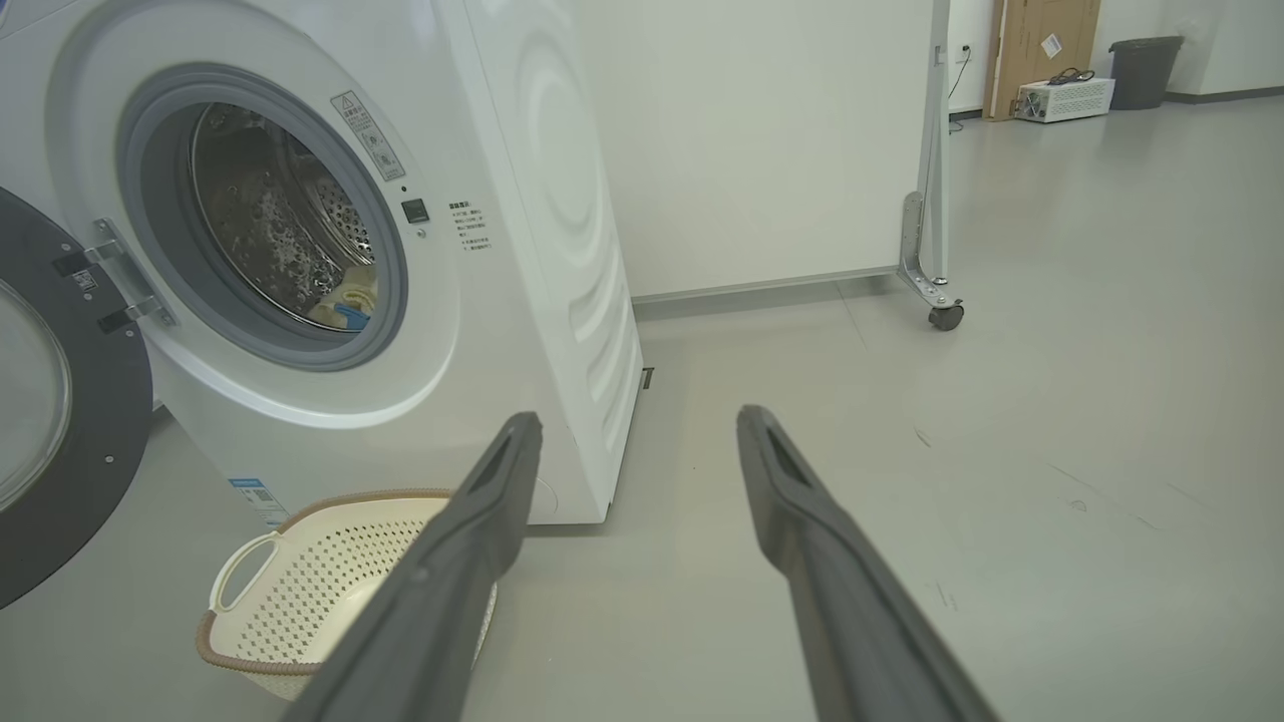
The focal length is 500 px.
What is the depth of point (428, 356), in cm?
57.9
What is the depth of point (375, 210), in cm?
49.2
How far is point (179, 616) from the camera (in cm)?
69.2
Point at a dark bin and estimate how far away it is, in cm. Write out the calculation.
Position in the image: (1142, 71)
Endpoints: (1111, 73), (1171, 72)
Span in the image = √((1171 - 1111)² + (73 - 72)²) = 60 px
Actual span ≈ 27.4 cm
Distance = focal length × actual span / span in the image = 500 × 27.4 / 60 = 228.3 cm
